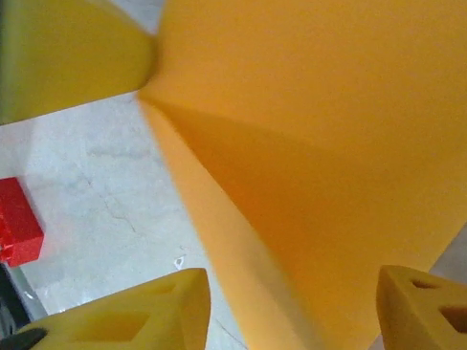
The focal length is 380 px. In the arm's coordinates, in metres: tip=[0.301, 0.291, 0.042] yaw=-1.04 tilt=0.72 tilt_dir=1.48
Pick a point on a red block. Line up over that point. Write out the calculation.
Red block: pixel (11, 220)
Going straight down, the gripper lands at: (348, 254)
Error right in the image ≈ -0.278 m
Error up in the image ≈ -0.028 m, ignoring height (the point only appears above the landing spot because of the viewpoint)
Image right, in the arm's axes = (cos(yaw), sin(yaw)) = (cos(-1.04), sin(-1.04)) = (0.506, -0.862)
Image up, in the arm's axes = (-sin(yaw), cos(yaw)) = (0.862, 0.506)
Move = error right · image right + error up · image up = -0.278 · (0.506, -0.862) + (-0.028) · (0.862, 0.506) = (-0.165, 0.225) m
New position = tip + move = (0.301, 0.291) + (-0.165, 0.225) = (0.136, 0.516) m
Distance to move = √((-0.165)² + 0.225²) = 0.279 m
Lined up before the move (within 0.02 m)? 0.279 ≥ 0.02, so no
